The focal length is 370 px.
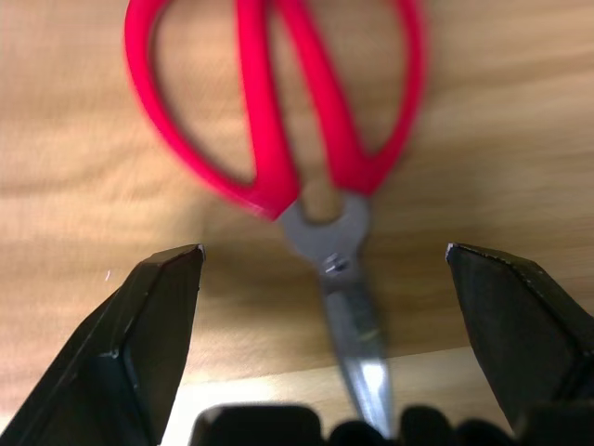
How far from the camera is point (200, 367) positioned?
0.11m

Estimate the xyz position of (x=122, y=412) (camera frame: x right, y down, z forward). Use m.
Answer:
(-0.031, 0.033, 0.064)

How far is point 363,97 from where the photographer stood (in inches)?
4.46

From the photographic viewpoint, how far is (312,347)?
106 millimetres

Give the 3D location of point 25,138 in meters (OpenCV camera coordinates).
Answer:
(-0.084, -0.027, 0.112)

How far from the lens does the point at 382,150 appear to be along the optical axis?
110 mm

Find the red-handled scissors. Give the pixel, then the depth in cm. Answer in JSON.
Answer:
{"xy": [306, 157], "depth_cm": 11.2}

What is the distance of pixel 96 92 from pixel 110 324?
0.08m

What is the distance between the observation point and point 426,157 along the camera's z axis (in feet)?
0.37

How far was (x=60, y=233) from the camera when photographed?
11.1 centimetres

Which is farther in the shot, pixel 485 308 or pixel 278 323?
pixel 278 323

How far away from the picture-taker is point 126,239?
0.11 metres

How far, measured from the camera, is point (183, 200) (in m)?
0.11

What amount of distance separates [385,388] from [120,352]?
7.1 cm

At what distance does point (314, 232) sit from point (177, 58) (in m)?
0.07

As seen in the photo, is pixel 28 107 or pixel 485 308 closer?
pixel 485 308

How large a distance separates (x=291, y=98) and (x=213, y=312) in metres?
0.07
